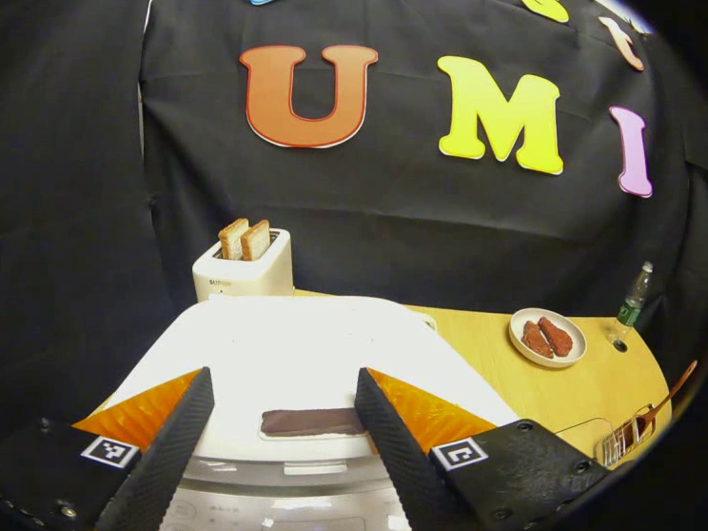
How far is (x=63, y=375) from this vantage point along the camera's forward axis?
17.93 inches

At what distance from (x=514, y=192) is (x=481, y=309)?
1.203 ft

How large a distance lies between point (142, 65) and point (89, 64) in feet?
0.531

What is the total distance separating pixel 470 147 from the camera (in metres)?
0.631

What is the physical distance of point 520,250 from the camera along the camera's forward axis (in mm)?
719

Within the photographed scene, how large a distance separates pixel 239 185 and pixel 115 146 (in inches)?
13.16

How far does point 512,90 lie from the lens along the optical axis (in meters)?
0.559

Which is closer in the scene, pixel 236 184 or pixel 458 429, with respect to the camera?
pixel 458 429

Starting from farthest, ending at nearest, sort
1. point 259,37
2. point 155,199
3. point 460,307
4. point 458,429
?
1. point 460,307
2. point 155,199
3. point 259,37
4. point 458,429

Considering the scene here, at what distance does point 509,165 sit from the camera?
2.098 feet

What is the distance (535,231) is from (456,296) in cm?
29.3

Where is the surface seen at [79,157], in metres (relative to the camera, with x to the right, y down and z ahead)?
(-0.578, -0.266, 0.409)

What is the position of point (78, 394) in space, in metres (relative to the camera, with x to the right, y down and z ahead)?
(-0.724, 0.430, 0.496)

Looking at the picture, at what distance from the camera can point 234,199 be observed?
2.198ft

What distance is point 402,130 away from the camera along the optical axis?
0.621m

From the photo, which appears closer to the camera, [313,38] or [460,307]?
[313,38]

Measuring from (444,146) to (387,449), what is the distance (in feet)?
2.261

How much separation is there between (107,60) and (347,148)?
0.647m

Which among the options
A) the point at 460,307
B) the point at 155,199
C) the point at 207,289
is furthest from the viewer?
the point at 460,307

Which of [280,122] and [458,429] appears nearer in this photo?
[458,429]

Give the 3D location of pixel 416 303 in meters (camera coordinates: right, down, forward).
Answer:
(0.170, 0.114, 0.799)

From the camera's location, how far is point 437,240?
0.723 meters

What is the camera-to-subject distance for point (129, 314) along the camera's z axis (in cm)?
64.6
